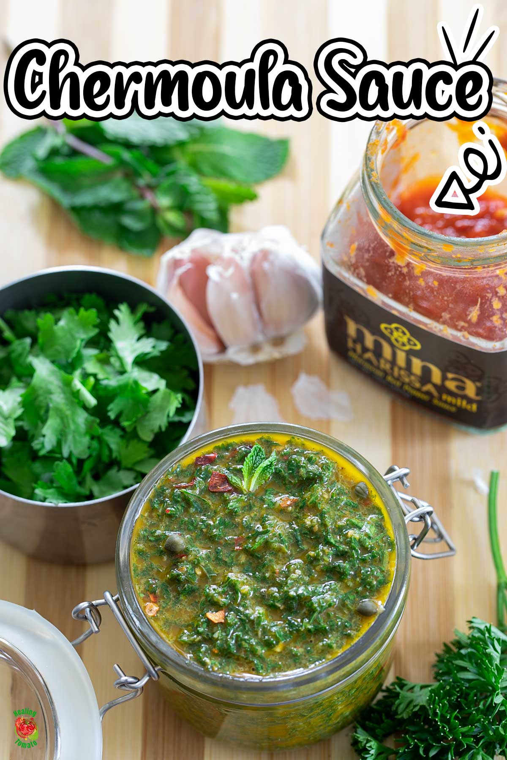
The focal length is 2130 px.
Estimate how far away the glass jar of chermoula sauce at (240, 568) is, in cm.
59.0
